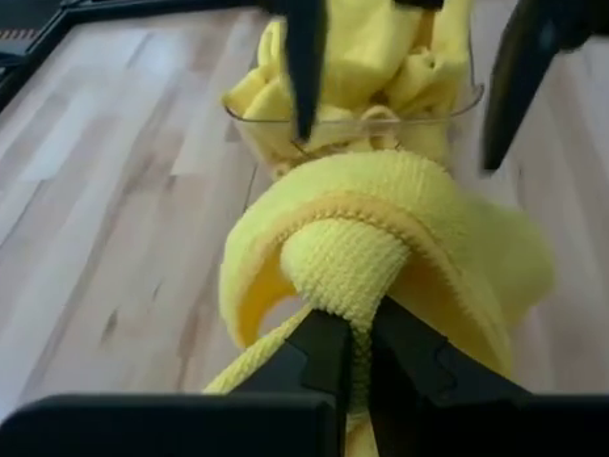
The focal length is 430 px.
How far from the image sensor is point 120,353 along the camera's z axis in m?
0.307

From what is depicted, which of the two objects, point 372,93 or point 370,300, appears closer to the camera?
point 370,300

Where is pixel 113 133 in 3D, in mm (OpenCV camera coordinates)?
(-209, -104, 470)

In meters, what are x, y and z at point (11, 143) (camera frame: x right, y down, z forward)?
(-0.336, -0.097, 0.491)

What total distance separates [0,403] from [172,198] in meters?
0.199

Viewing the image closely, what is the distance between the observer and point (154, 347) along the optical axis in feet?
1.003

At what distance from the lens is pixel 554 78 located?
15.83 inches

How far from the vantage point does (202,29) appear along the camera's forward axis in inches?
22.59

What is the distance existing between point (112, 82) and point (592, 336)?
0.561 m

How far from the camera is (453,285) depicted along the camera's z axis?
108 millimetres

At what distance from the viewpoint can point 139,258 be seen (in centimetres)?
35.8

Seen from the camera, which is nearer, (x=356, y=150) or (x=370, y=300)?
(x=370, y=300)

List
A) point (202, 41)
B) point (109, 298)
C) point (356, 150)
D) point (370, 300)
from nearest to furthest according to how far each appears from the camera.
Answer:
point (370, 300)
point (356, 150)
point (109, 298)
point (202, 41)

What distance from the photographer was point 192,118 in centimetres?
46.0

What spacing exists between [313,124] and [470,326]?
0.254ft

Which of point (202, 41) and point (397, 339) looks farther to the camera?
point (202, 41)

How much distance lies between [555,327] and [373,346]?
0.236 metres

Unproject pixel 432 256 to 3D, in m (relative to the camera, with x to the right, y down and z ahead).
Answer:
(0.031, 0.007, 0.103)

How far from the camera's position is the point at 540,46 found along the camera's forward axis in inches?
4.95

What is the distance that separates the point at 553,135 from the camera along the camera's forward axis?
35.9cm

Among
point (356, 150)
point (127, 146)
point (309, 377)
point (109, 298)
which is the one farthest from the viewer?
point (127, 146)

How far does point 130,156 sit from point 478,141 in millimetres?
339

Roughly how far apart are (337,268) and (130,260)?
0.307 metres
